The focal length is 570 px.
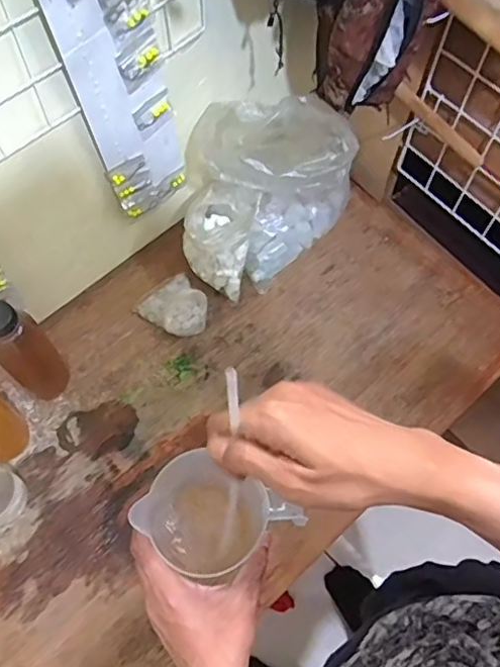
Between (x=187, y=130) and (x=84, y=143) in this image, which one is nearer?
(x=84, y=143)

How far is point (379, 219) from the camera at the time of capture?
907 millimetres

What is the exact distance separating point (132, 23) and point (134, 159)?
0.568ft

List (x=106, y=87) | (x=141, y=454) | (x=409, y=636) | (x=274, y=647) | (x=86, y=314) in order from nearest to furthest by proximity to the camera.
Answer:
(x=409, y=636)
(x=106, y=87)
(x=141, y=454)
(x=86, y=314)
(x=274, y=647)

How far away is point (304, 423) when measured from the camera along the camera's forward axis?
350 mm

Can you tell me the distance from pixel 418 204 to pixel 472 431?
17.81 inches

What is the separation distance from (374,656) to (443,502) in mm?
194

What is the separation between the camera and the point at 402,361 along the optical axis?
803 millimetres

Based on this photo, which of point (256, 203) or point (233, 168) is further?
point (256, 203)

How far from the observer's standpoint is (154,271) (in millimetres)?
866

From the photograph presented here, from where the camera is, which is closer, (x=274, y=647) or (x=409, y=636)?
(x=409, y=636)

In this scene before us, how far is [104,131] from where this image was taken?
0.646 metres

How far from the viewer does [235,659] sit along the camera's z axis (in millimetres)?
435

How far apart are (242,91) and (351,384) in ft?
1.409

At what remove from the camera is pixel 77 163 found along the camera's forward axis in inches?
26.99

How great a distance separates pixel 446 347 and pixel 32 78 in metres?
0.609

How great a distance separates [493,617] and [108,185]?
0.627m

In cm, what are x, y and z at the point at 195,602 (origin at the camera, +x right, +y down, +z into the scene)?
(-4.4, 21.6, 44.8)

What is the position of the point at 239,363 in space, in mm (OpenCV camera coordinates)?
(-15, 42, 804)

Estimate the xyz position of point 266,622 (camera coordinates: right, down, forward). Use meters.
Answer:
(0.037, 0.659, 1.283)

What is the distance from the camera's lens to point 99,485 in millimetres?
723

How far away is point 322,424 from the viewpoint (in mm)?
354

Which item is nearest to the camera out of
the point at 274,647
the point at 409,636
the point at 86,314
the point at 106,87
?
the point at 409,636
